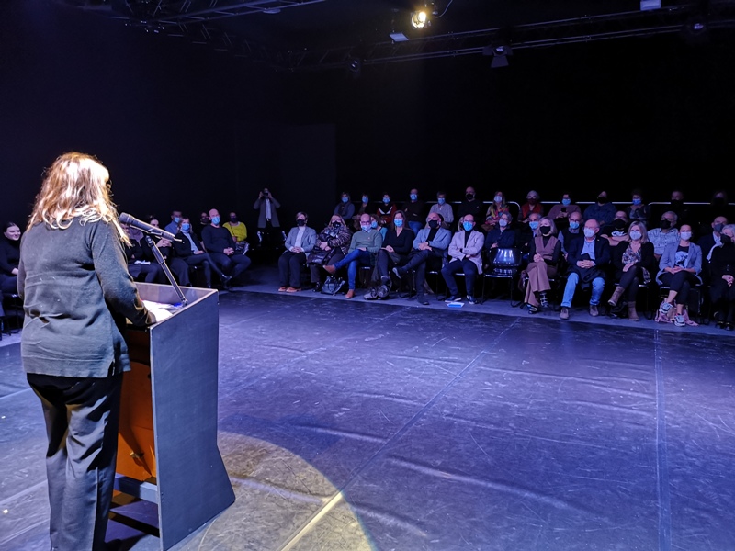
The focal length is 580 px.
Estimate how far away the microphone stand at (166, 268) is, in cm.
225.6
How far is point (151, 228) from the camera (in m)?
2.109
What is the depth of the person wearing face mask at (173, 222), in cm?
923.4
